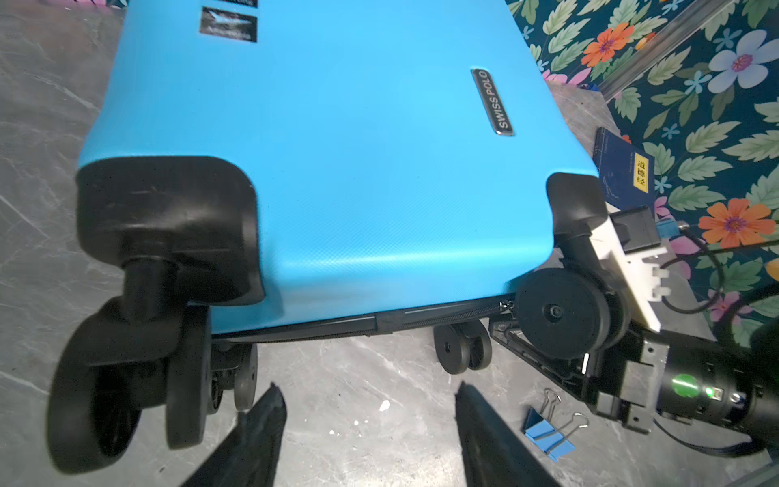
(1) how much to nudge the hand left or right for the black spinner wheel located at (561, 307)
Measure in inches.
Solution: Right by 4.9 in
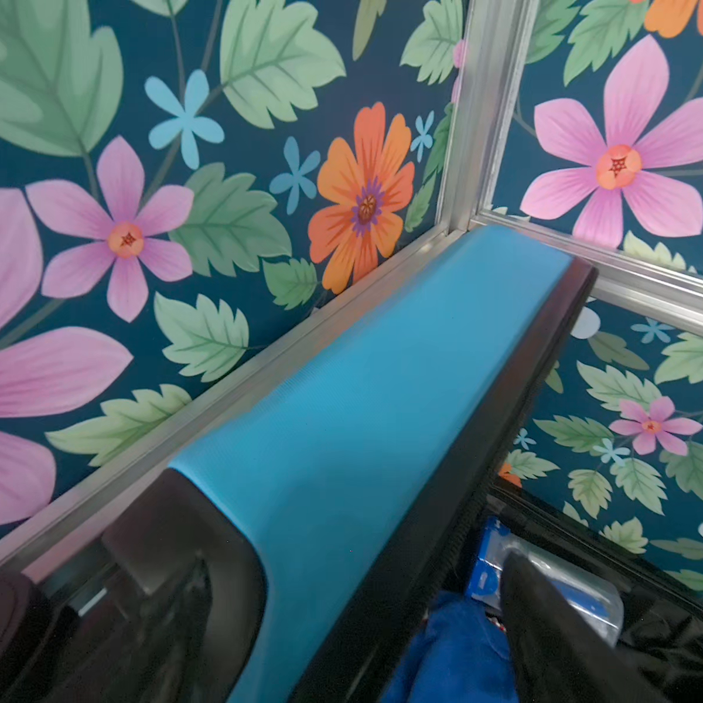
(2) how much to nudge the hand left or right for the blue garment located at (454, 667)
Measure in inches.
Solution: Right by 3.9 in
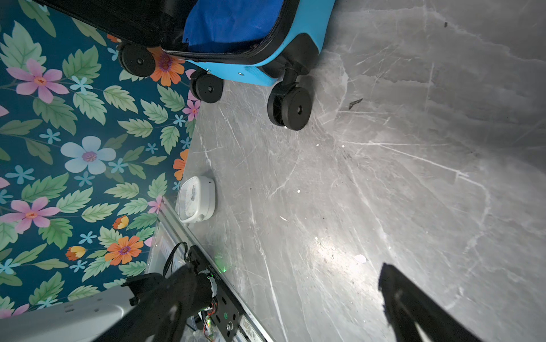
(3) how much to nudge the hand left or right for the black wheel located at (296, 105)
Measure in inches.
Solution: Right by 0.8 in
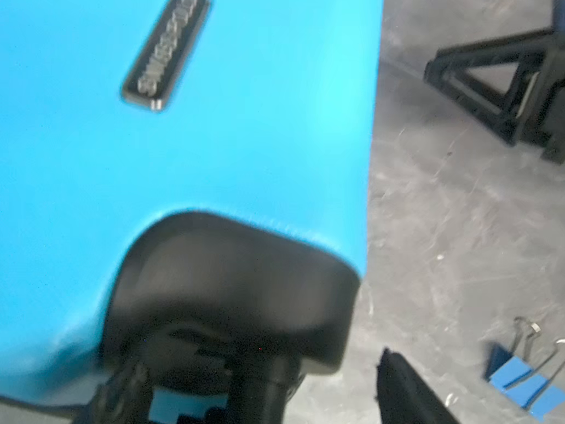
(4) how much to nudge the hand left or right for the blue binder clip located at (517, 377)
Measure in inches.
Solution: Right by 8.3 in
